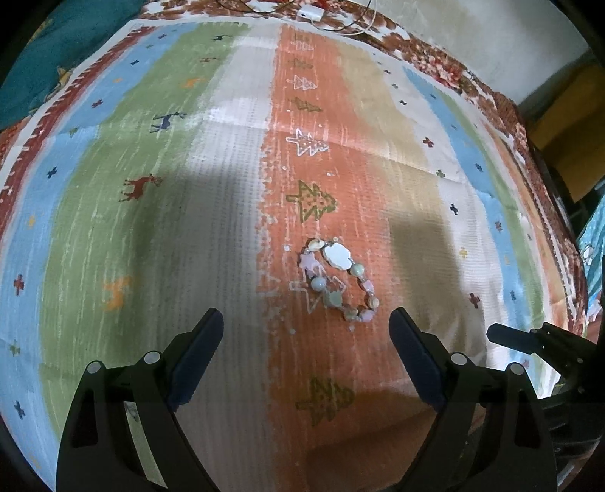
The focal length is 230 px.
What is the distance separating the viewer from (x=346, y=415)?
13.2 centimetres

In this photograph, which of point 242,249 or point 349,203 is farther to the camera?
point 349,203

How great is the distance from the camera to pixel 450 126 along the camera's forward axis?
362 mm

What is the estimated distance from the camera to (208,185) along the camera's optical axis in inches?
6.36

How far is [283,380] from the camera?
129 millimetres

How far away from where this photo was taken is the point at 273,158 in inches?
7.49

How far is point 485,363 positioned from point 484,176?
0.334 m

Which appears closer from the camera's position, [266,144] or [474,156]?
[266,144]

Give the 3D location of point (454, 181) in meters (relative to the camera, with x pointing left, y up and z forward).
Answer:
(-0.211, 0.098, 0.274)

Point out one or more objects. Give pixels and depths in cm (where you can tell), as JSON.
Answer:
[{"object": "striped bedspread", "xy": [235, 211], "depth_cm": 16.1}, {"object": "pastel bead bracelet", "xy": [338, 282]}]

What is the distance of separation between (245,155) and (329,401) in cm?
20.1

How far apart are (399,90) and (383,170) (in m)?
0.269

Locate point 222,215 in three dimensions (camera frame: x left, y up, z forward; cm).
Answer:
(6.0, 2.5, 15.7)

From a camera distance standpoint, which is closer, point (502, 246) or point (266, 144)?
point (266, 144)

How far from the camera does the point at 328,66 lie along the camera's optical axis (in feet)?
0.972

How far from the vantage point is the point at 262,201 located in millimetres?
171

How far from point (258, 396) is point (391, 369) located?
101 millimetres

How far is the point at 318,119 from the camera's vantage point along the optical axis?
22.8cm
